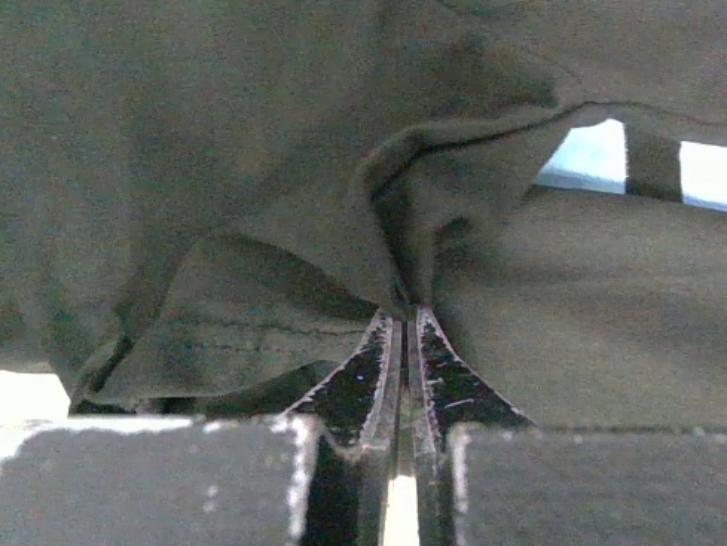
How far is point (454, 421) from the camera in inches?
3.10

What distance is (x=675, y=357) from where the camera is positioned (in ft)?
0.47

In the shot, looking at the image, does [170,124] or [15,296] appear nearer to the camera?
[170,124]

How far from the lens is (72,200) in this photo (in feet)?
0.57

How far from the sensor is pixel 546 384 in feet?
0.51

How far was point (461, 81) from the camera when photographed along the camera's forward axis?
134 millimetres

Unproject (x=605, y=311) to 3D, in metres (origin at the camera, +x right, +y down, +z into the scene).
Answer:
(0.062, 0.010, 0.146)

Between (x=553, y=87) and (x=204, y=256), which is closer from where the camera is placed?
(x=553, y=87)

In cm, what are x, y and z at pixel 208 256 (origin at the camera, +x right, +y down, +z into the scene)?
(-4.4, -0.5, 17.0)

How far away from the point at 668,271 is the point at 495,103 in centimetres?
6.0

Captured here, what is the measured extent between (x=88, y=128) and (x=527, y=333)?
131 mm

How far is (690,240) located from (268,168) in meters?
0.11

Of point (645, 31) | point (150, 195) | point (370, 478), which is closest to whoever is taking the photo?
point (370, 478)

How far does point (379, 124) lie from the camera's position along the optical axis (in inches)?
5.62

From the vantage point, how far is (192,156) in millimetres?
161

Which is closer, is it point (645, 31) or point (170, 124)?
point (645, 31)

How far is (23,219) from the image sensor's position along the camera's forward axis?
18.0cm

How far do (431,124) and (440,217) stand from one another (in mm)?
23

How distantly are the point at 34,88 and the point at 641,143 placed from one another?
0.16 meters

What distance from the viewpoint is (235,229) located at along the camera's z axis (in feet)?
0.54

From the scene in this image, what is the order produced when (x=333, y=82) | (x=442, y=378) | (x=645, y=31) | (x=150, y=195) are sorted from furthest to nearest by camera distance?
(x=150, y=195)
(x=333, y=82)
(x=645, y=31)
(x=442, y=378)

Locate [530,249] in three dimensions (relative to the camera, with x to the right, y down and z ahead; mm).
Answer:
(42, -6, 145)

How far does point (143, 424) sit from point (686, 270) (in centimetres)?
13.7
